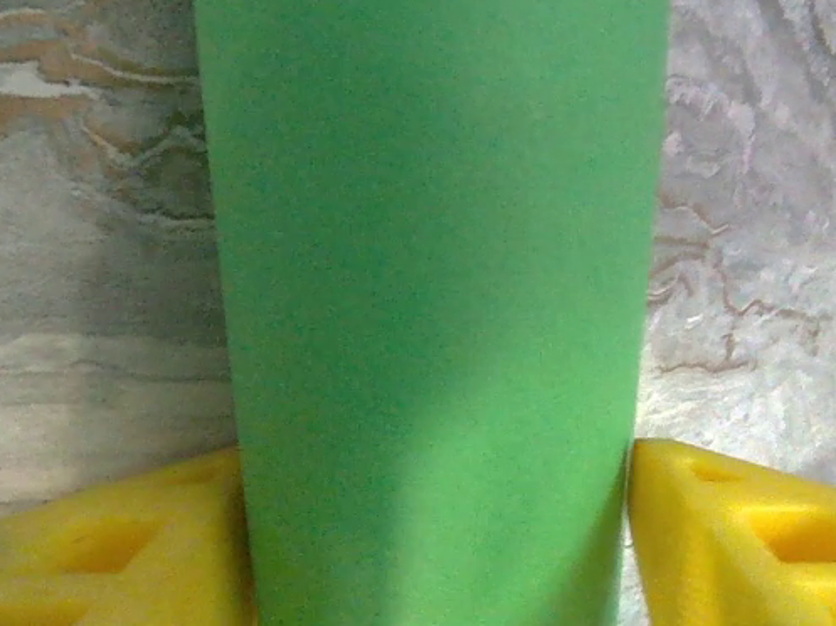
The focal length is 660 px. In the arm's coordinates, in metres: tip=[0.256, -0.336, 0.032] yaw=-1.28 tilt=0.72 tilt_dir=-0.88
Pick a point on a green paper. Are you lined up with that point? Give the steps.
Green paper: at (434, 0)
Spot straight below the gripper: (449, 478)
Offset right in the picture ≈ -0.016 m
Offset up in the picture ≈ 0.061 m
Picture right, in the arm's axes = (cos(yaw), sin(yaw)) = (cos(-1.28), sin(-1.28)) = (0.287, -0.958)
Picture up, in the arm's axes = (-sin(yaw), cos(yaw)) = (0.958, 0.287)
Move = offset right × picture right + offset up × picture up = -0.016 × (0.287, -0.958) + 0.061 × (0.958, 0.287) = (0.054, 0.033) m
Target = tip + move = (0.256, -0.336) + (0.054, 0.033) = (0.310, -0.303) m
Length of the move = √(0.054² + 0.033²) = 0.063 m
Lined up (within 0.02 m)? 0.063 ≥ 0.02, so no
